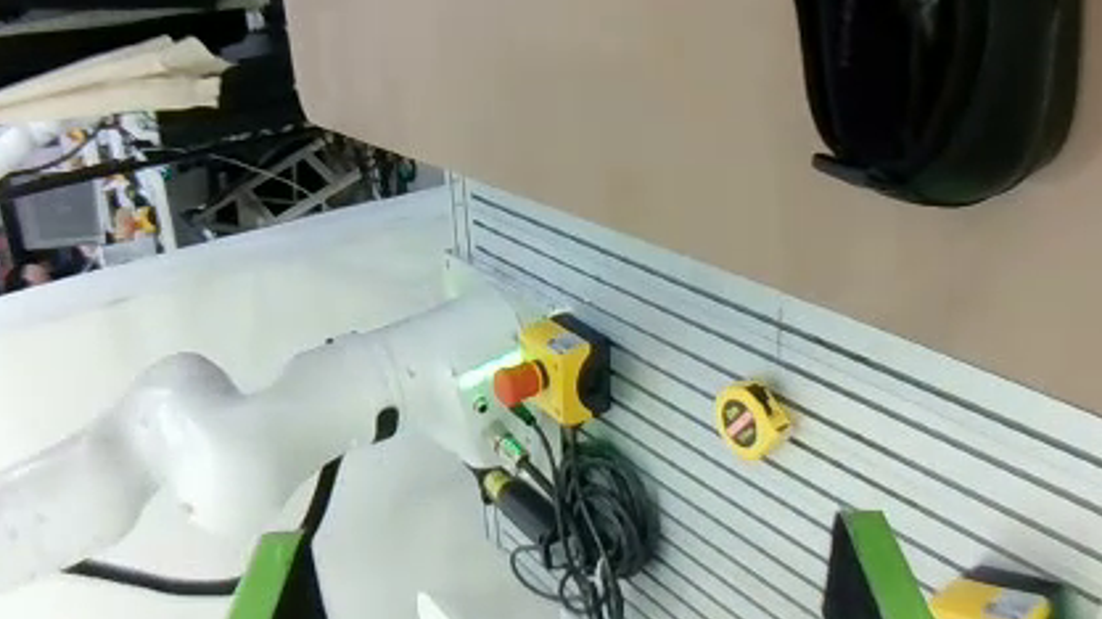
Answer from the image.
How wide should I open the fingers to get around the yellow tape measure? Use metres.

About 0.060 m, judging by the image.

